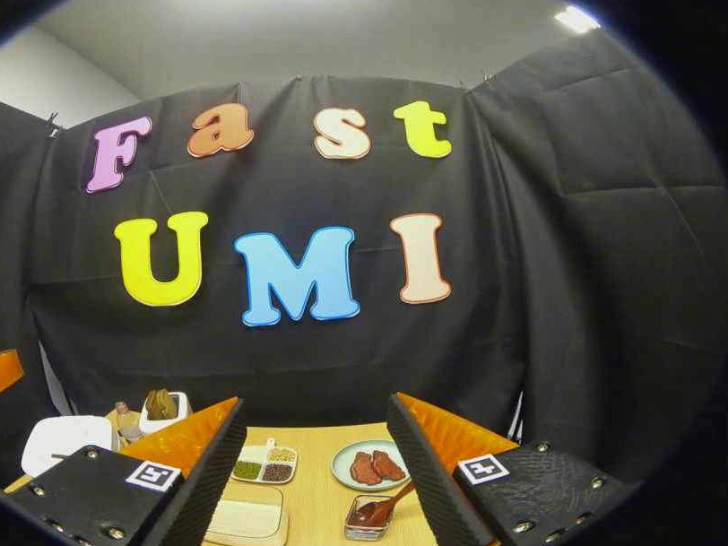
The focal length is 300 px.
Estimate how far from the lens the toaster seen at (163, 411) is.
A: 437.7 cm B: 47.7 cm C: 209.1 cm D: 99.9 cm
B
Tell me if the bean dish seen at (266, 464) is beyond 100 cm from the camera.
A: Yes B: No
B
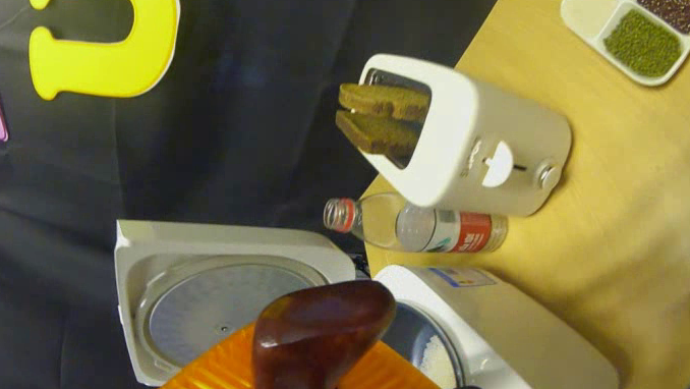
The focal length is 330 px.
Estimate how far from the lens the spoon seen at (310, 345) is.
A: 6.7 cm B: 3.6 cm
A
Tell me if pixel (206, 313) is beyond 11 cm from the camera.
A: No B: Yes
B
